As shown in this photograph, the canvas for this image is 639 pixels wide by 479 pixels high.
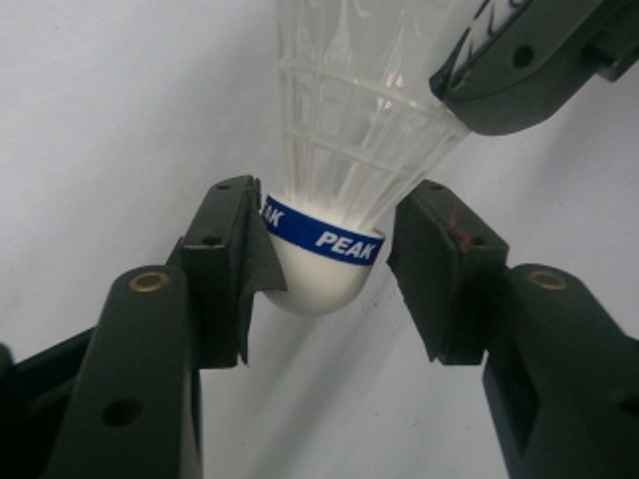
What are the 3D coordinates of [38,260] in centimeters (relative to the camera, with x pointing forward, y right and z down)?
(13.3, -8.9, 0.7)

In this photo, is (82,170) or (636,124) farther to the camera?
(636,124)

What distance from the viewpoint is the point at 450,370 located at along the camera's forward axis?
14.2cm

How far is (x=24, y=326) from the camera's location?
0.13 m

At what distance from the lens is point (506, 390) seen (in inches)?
2.74

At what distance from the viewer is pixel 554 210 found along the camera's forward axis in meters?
0.16

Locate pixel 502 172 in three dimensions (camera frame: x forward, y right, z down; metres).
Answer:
(0.156, 0.065, -0.024)

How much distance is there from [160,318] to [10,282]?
3.97 inches

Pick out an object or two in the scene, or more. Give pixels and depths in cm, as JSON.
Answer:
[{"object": "white plastic shuttlecock", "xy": [330, 128], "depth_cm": 7.2}]

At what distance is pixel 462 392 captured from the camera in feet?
0.46

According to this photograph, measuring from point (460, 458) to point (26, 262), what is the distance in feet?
0.49

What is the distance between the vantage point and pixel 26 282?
5.18 inches

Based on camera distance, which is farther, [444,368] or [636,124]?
[636,124]

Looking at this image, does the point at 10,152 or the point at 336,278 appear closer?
the point at 336,278

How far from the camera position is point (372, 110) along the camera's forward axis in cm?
6.9

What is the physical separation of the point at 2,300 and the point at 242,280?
0.325 feet

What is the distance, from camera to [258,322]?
13.8 cm

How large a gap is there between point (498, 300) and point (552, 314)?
0.034ft
